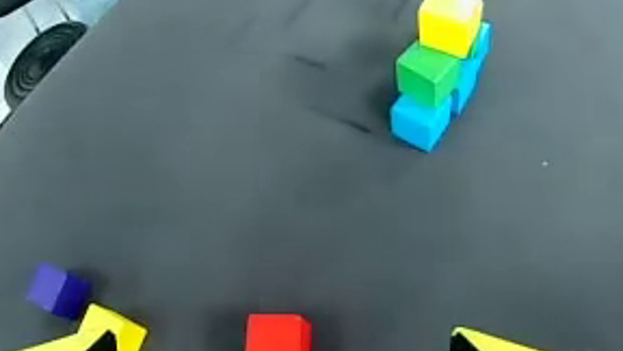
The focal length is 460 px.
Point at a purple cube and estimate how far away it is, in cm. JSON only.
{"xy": [55, 289], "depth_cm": 27.9}
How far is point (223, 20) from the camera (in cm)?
40.9
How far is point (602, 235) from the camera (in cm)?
23.8
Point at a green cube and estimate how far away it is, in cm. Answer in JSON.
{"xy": [425, 72], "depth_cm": 25.7}
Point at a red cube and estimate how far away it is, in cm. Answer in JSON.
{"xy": [275, 336], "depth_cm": 23.4}
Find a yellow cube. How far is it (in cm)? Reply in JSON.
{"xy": [448, 11], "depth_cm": 23.8}
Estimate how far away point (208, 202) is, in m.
0.32
